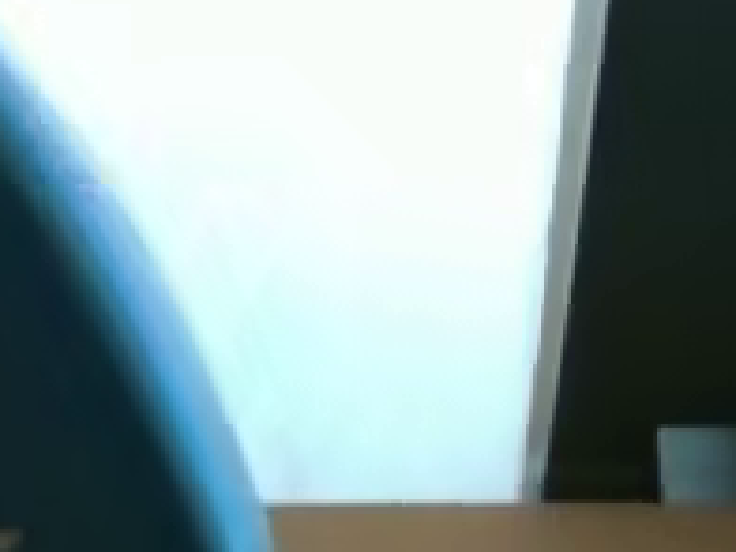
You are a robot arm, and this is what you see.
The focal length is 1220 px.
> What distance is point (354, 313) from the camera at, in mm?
That's 980 mm.
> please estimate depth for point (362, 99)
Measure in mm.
It's about 751 mm away.
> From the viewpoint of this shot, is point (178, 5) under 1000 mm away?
yes
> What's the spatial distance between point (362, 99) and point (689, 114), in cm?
It's about 182.3 cm.
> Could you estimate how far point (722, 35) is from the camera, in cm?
Close to 254.7 cm.
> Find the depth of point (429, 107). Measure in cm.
It's about 76.4 cm away.
